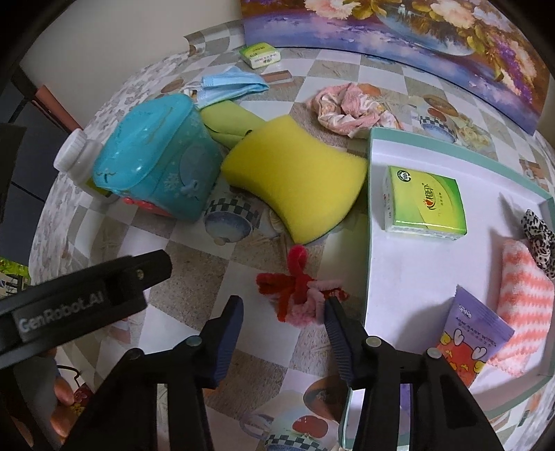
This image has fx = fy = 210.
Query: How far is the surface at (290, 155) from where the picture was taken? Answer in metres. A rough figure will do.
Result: 0.14 metres
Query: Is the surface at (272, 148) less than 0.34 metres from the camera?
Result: yes
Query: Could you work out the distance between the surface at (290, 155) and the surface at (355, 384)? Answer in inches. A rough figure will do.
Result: 5 inches
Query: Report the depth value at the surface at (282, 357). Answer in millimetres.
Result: 133 millimetres
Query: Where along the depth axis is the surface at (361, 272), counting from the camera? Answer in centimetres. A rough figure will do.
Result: 14 centimetres
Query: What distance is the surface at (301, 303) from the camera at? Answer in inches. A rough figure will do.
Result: 5 inches
